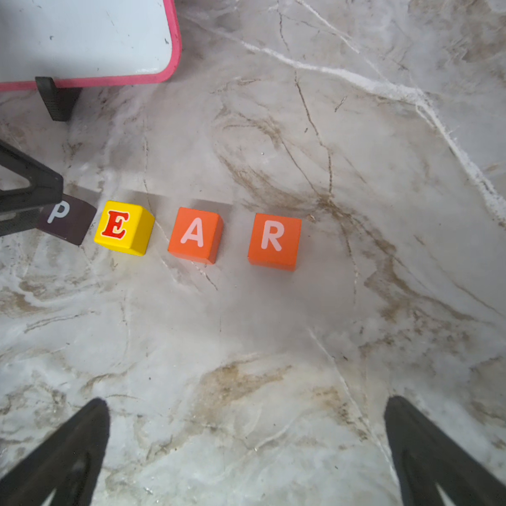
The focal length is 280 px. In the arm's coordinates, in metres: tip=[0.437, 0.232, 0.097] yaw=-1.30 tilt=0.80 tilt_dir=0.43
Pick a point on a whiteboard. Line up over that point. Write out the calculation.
Whiteboard: at (45, 40)
Going straight down, the gripper lands at: (270, 388)
Gap right in the image ≈ -0.158 m
Gap up in the image ≈ 0.220 m
Image right, in the arm's axes = (cos(yaw), sin(yaw)) = (cos(-1.30), sin(-1.30)) = (0.267, -0.964)
Image up, in the arm's axes = (-sin(yaw), cos(yaw)) = (0.964, 0.267)
Move = gap right × image right + gap up × image up = -0.158 × (0.267, -0.964) + 0.220 × (0.964, 0.267) = (0.170, 0.211) m
Goal = tip + move = (0.437, 0.232) + (0.170, 0.211) = (0.607, 0.443) m
Distance to move = √(0.170² + 0.211²) = 0.271 m
Lined up already (within 0.02 m)? 0.271 ≥ 0.02, so no
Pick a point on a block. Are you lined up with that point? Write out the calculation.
Block: at (196, 234)
Going straight down, the gripper lands at: (270, 388)
Gap right in the image ≈ -0.046 m
Gap up in the image ≈ 0.085 m
Image right, in the arm's axes = (cos(yaw), sin(yaw)) = (cos(-1.30), sin(-1.30)) = (0.267, -0.964)
Image up, in the arm's axes = (-sin(yaw), cos(yaw)) = (0.964, 0.267)
Move = gap right × image right + gap up × image up = -0.046 × (0.267, -0.964) + 0.085 × (0.964, 0.267) = (0.070, 0.067) m
Goal = tip + move = (0.437, 0.232) + (0.070, 0.067) = (0.507, 0.299) m
Distance to move = √(0.070² + 0.067²) = 0.097 m
Lined up (within 0.02 m)? 0.097 ≥ 0.02, so no
